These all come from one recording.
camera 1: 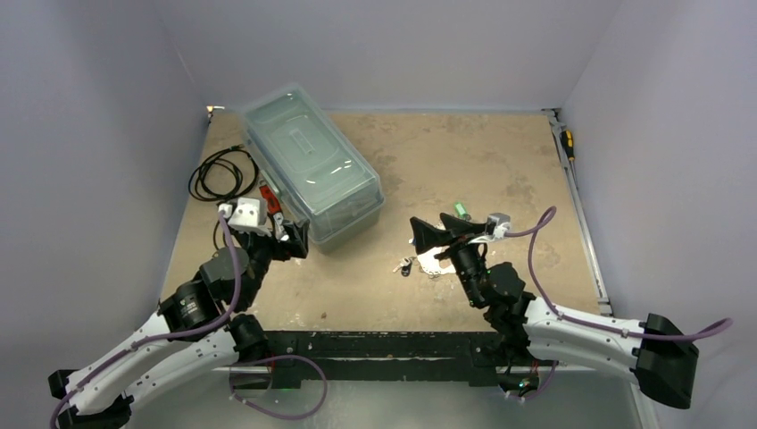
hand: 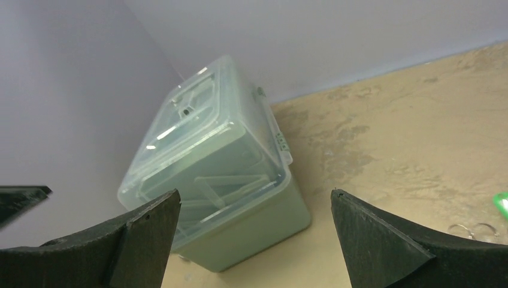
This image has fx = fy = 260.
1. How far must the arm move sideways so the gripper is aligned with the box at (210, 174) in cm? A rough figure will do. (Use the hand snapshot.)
Left: 6 cm
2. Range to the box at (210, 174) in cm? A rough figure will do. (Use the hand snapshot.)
32 cm
